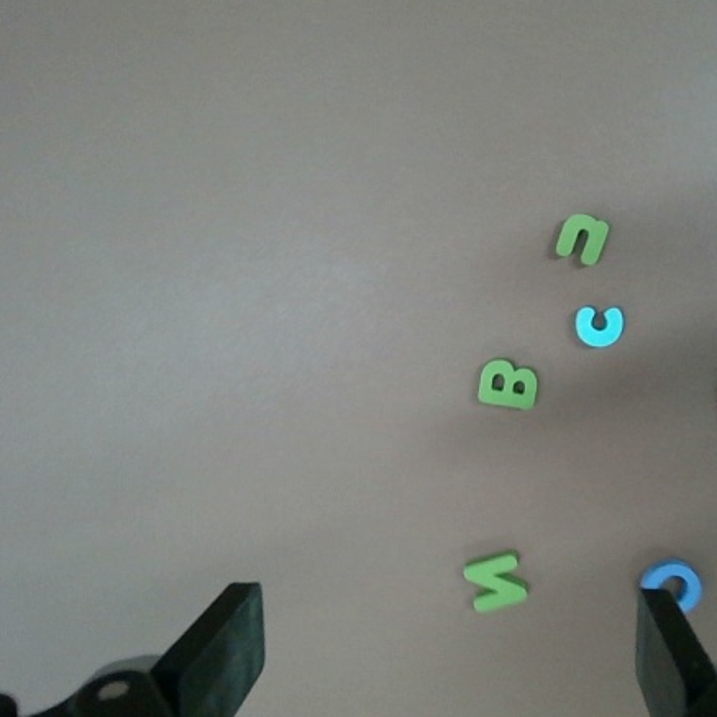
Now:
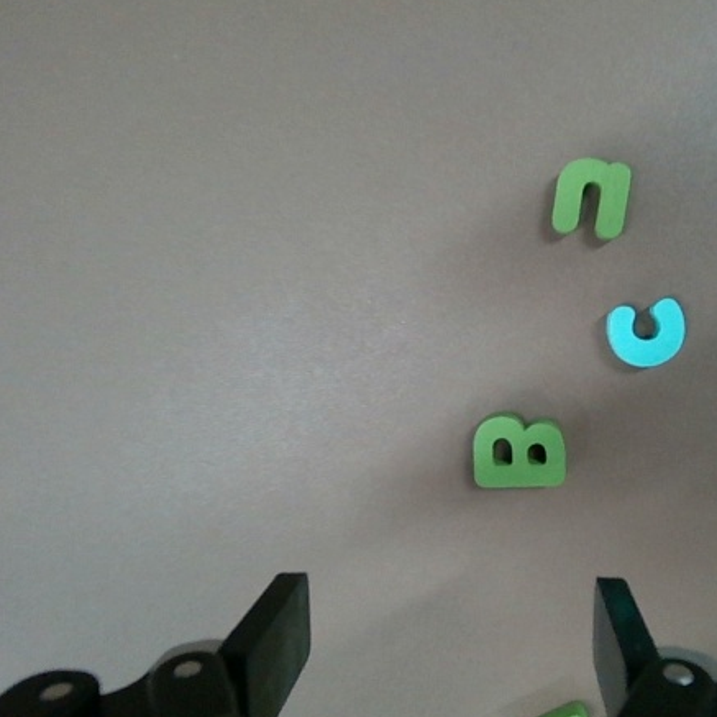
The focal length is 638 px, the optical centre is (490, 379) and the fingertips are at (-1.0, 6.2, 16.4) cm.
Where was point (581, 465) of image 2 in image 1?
[545, 399]
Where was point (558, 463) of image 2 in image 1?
[531, 395]
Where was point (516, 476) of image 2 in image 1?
[503, 399]
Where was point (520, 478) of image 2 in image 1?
[506, 400]
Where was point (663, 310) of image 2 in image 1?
[611, 314]
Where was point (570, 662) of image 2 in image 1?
[514, 523]
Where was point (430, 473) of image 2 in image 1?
[449, 387]
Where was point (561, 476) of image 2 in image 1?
[531, 404]
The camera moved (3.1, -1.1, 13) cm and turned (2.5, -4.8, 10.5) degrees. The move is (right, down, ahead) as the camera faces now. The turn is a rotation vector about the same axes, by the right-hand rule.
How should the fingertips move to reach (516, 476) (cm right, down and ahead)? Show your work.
Match in image 1: (503, 399)
Lens distortion: small
Corrected for the turn = (503, 399) rotated by (-2.5, 4.8, -10.5) degrees = (563, 419)
Parallax in y = 419 - 476 = -57 px
Pixels from centre = 419 - 379 = 40 px
Depth = (focal length * move down - pixels from centre * move ahead) / parallax = (638 * (-1.1) - 40 * 13) / (-57) = (-701.8 - 520) / (-57) = -1221.8 / (-57) = 21.4 cm
Right of the camera = (x - centre x) * depth / focal length = (516 - 490) * 21.4 / 638 = 0.9 cm
Down from the camera = (y - centre y) * depth / focal length = (476 - 379) * 21.4 / 638 = 3.3 cm
From the fingertips = (right, down, depth) - fingertips = (0.9, 3.3, 21.4) - (-1.0, 6.2, 16.4) = (1.9, -2.9, 5.0) cm
Would closing now pinch that exact spot? no
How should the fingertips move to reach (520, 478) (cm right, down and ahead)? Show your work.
Match in image 1: (506, 400)
Lens distortion: small
Corrected for the turn = (506, 400) rotated by (-2.5, 4.8, -10.5) degrees = (566, 420)
Parallax in y = 420 - 478 = -58 px
Pixels from centre = 420 - 379 = 41 px
Depth = (focal length * move down - pixels from centre * move ahead) / parallax = (638 * (-1.1) - 41 * 13) / (-58) = (-701.8 - 533) / (-58) = -1234.8 / (-58) = 21.3 cm
Right of the camera = (x - centre x) * depth / focal length = (520 - 490) * 21.3 / 638 = 1.0 cm
Down from the camera = (y - centre y) * depth / focal length = (478 - 379) * 21.3 / 638 = 3.3 cm
From the fingertips = (right, down, depth) - fingertips = (1.0, 3.3, 21.3) - (-1.0, 6.2, 16.4) = (2.0, -2.9, 4.9) cm
Would closing now pinch that exact spot? no
